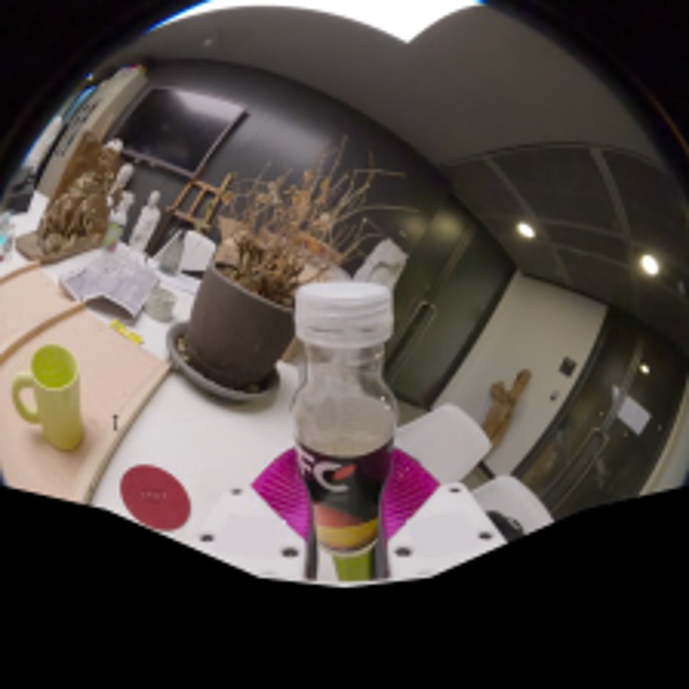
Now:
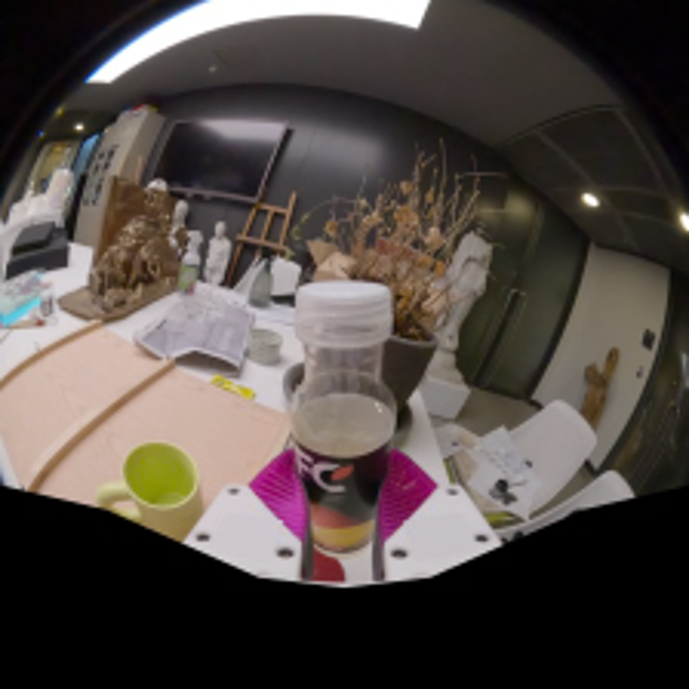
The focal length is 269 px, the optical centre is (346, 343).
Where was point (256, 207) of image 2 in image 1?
[192, 182]
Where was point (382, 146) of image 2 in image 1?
[327, 144]
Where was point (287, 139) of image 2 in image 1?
[241, 122]
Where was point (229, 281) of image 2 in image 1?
[151, 250]
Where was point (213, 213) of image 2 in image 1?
[153, 181]
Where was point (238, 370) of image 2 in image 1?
[133, 319]
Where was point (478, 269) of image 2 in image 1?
[388, 274]
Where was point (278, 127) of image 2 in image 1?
[236, 109]
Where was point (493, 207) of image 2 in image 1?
[420, 221]
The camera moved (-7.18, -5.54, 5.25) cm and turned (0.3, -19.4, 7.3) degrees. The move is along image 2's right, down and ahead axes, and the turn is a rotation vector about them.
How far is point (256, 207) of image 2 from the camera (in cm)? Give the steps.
Match in image 1: (192, 182)
Lens distortion: too large to triangulate
Depth by eye ≈ 222.8 cm
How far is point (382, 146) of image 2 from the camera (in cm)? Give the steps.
Match in image 1: (327, 144)
Lens distortion: too large to triangulate
Depth by eye ≈ 205.3 cm
